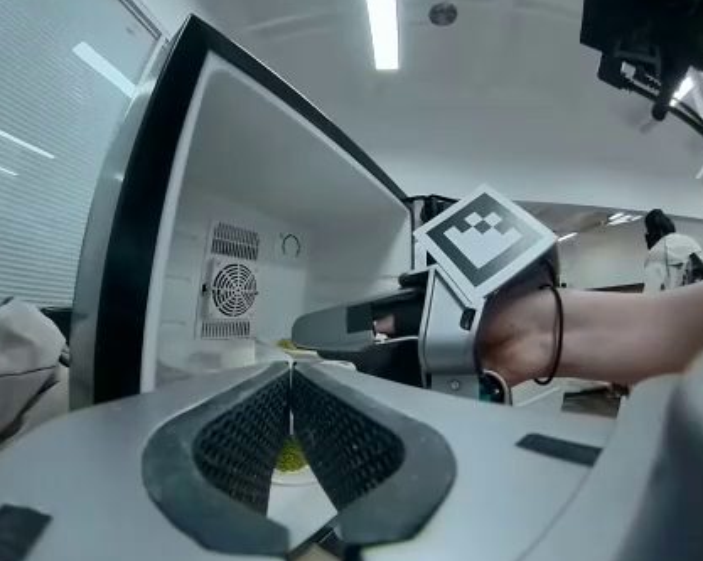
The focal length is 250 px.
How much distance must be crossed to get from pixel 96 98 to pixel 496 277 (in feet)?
4.766

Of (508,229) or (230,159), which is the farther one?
(230,159)

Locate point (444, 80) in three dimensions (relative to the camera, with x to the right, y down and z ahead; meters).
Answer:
(1.195, -2.203, 2.399)

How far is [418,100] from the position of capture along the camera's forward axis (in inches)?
104.15

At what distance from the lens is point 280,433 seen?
0.103m

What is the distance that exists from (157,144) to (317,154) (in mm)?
164

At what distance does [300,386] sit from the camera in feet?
0.338

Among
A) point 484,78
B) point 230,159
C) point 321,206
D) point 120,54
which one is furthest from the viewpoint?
point 484,78

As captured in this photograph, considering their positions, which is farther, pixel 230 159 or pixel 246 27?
pixel 246 27

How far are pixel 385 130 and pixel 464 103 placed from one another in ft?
3.374

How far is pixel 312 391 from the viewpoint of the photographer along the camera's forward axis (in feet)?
0.321

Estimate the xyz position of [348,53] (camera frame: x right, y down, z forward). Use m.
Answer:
(0.097, -2.287, 2.004)

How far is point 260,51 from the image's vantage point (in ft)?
5.801

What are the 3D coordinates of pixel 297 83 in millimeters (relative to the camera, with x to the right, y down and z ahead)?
(-528, -2304, 2387)

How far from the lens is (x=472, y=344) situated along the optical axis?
137 mm

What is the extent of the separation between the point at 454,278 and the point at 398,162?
2.920 m

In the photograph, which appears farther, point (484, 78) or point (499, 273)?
point (484, 78)

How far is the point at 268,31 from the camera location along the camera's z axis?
162.9 cm

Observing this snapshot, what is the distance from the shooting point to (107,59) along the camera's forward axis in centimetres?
53.4

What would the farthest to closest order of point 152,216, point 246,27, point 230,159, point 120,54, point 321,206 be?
point 246,27 → point 120,54 → point 321,206 → point 230,159 → point 152,216

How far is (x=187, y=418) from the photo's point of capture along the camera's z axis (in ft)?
0.203

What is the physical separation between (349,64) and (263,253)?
284.4 centimetres

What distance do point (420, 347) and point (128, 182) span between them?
0.173 metres
